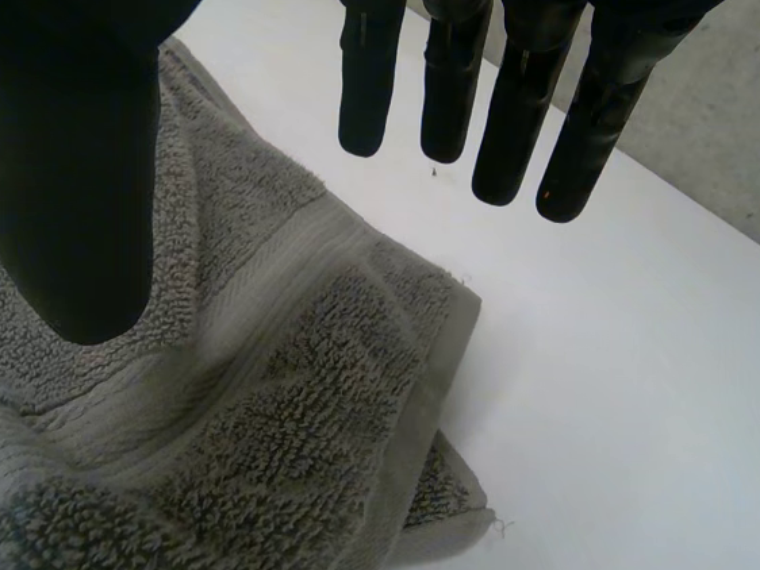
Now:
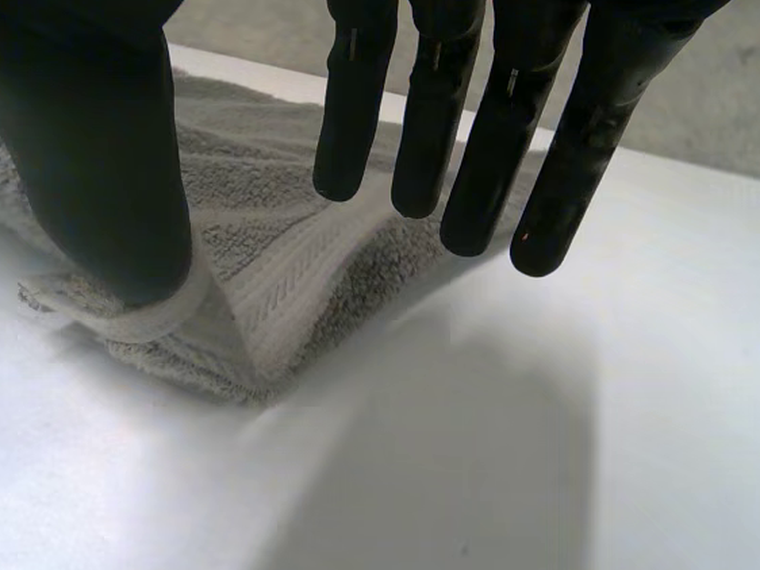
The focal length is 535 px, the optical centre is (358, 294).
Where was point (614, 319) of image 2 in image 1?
[578, 345]
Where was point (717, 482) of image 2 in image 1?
[581, 472]
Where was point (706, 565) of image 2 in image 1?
[542, 509]
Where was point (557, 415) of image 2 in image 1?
[499, 393]
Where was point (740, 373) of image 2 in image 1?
[648, 416]
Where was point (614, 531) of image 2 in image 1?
[497, 471]
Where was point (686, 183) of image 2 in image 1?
[722, 252]
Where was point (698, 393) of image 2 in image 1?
[607, 417]
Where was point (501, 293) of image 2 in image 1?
[504, 296]
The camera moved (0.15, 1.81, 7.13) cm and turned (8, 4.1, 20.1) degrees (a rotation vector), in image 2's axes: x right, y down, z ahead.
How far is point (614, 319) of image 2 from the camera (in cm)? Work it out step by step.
In image 1: (578, 345)
Lens distortion: small
Without the rotation = (578, 345) rotated by (-8, -4.1, -20.1) degrees = (554, 346)
Shift in x = 554 - 614 = -60 px
Pixels from centre = 554 - 358 = 196 px
Depth = (focal length * move right - pixels from centre * move ahead) / shift = (535 * 0.15 - 196 * 7.13) / (-60) = (80.25 - 1397.48) / (-60) = -1317.23 / (-60) = 22.0 cm
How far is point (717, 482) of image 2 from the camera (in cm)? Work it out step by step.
In image 1: (581, 472)
Lens distortion: small
Without the rotation = (581, 472) rotated by (-8, -4.1, -20.1) degrees = (608, 466)
Shift in x = 608 - 717 = -109 px
Pixels from centre = 608 - 358 = 250 px
Depth = (focal length * move right - pixels from centre * move ahead) / shift = (535 * 0.15 - 250 * 7.13) / (-109) = (80.25 - 1782.5) / (-109) = -1702.25 / (-109) = 15.6 cm
